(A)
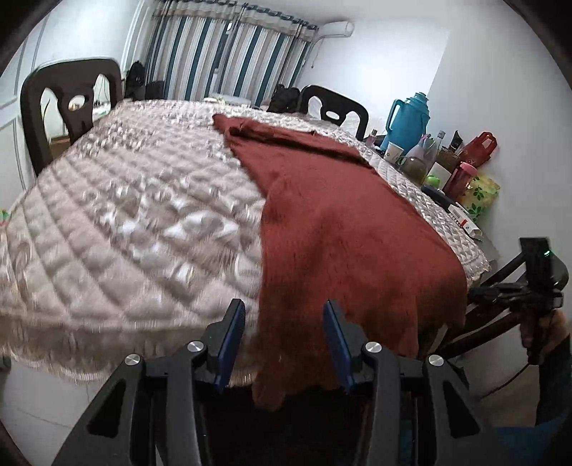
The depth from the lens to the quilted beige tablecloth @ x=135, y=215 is 15.5 centimetres.
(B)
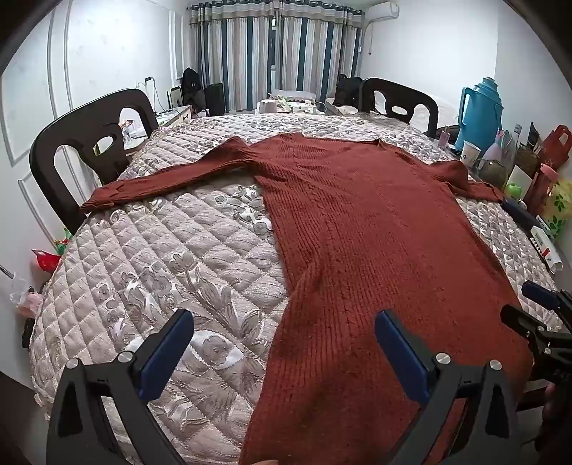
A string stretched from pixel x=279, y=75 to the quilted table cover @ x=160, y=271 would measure 448.2 centimetres.
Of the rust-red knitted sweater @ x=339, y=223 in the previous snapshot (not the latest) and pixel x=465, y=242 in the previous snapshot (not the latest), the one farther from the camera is pixel x=465, y=242 in the previous snapshot (not the latest).
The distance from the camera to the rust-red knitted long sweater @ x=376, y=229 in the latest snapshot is 22.9 centimetres.
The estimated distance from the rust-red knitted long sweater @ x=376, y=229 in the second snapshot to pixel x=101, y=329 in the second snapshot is 29.9 centimetres.
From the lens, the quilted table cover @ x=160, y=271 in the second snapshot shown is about 18.9 centimetres away.
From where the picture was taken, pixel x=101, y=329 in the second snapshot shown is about 13.8 centimetres away.
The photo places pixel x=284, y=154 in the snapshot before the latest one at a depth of 34.0 centimetres.
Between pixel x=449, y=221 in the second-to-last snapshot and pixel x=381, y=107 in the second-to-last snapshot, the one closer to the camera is pixel x=449, y=221 in the second-to-last snapshot.
